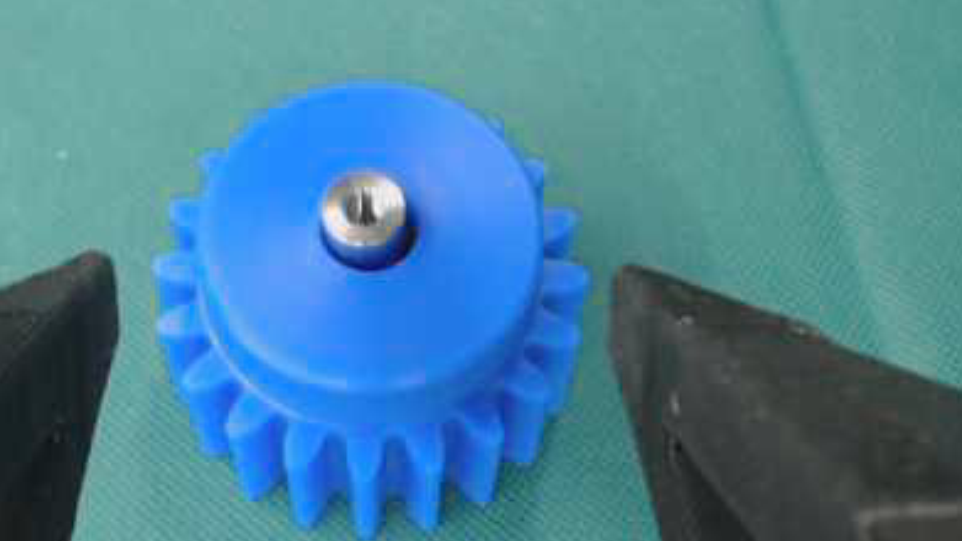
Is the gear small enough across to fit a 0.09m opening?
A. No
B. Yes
B
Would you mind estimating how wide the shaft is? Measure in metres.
0.013m
